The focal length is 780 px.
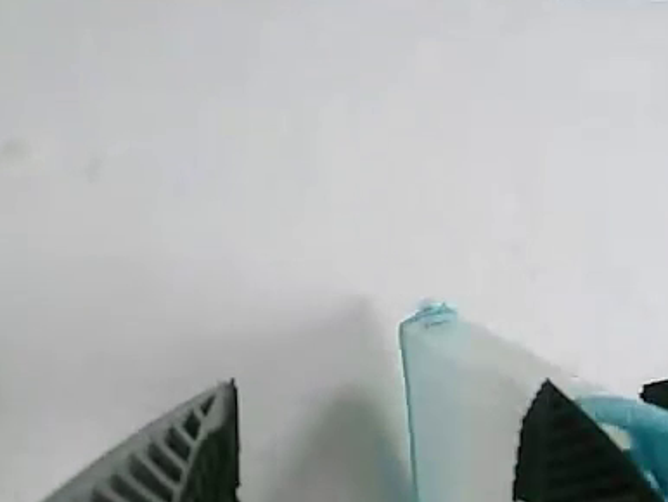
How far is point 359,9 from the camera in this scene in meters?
0.44

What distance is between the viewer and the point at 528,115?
400 millimetres

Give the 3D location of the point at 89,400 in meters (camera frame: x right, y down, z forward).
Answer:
(-0.112, 0.069, 0.353)

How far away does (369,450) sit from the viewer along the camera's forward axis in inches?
13.09

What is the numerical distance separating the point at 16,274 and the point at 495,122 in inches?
9.98

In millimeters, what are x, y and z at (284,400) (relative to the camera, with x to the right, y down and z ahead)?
(-22, 66, 345)

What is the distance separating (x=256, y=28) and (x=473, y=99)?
5.05 inches

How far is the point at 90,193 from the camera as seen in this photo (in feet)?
1.32

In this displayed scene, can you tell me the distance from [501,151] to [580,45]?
0.08m

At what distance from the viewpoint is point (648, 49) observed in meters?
0.41

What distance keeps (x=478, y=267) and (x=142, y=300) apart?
0.16 m

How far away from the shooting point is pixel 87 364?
36.1 centimetres

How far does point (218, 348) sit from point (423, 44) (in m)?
0.20

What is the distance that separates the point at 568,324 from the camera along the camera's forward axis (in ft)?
1.14

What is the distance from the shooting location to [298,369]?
1.153ft

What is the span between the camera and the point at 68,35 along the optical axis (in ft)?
1.47

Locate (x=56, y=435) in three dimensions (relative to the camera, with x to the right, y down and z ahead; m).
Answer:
(-0.125, 0.083, 0.346)

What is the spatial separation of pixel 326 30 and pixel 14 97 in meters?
0.18
